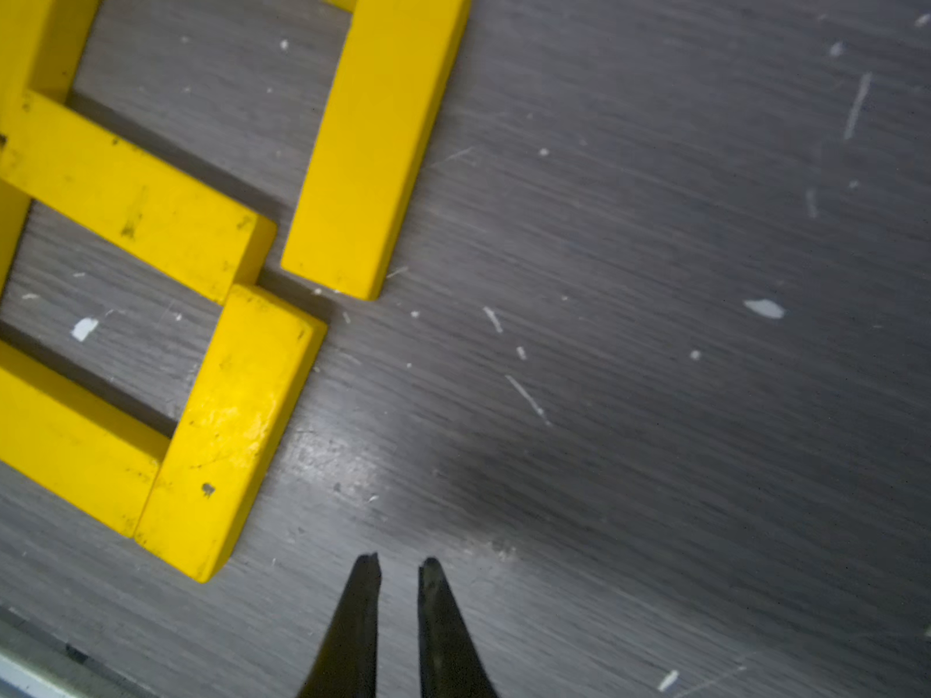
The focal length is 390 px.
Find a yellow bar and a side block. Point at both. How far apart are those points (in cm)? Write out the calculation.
Yellow bar: at (404, 35), depth ≈ 11.0 cm
Side block: at (171, 221), depth ≈ 12.3 cm
Gap in the image plane ≈ 8.6 cm
Depth gap = 12.3 - 11.0 = 1.3 cm
Total distance = √(gap in the image plane² + depth gap²) = √(8.6² + 1.3²) = 8.7 cm
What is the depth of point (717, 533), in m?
0.118
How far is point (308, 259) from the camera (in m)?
0.119
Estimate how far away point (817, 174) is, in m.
0.108
